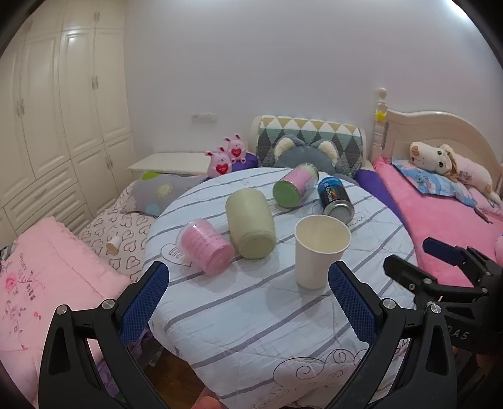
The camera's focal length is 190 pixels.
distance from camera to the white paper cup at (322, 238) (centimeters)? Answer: 25.4 centimeters
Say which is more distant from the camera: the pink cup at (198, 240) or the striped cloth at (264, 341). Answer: the pink cup
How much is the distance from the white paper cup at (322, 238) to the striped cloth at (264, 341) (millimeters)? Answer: 157 millimeters
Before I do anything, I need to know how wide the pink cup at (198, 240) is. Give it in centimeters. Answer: 5.4 centimeters
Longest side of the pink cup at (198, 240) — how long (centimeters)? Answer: 8.7 centimeters
